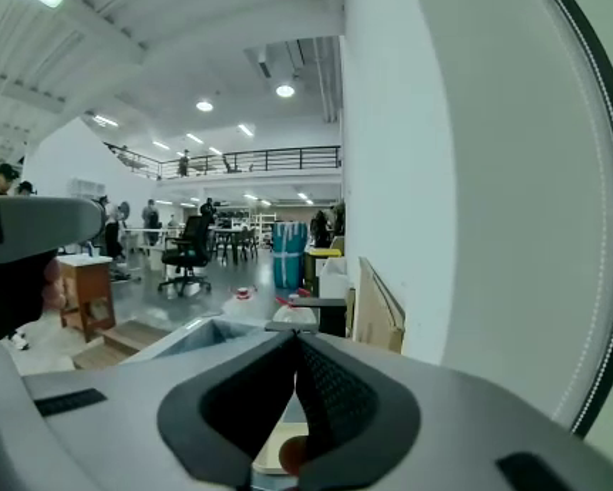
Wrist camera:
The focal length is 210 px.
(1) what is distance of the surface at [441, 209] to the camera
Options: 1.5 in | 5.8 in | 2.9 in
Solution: 5.8 in
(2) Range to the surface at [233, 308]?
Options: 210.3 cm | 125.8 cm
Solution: 125.8 cm
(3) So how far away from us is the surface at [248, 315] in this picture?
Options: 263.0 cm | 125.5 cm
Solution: 125.5 cm
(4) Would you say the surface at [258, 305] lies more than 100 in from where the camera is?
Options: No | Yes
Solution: No
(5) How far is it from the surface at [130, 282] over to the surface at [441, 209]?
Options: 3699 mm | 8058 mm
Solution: 3699 mm
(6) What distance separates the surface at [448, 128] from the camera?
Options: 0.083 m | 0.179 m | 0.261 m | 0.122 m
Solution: 0.122 m
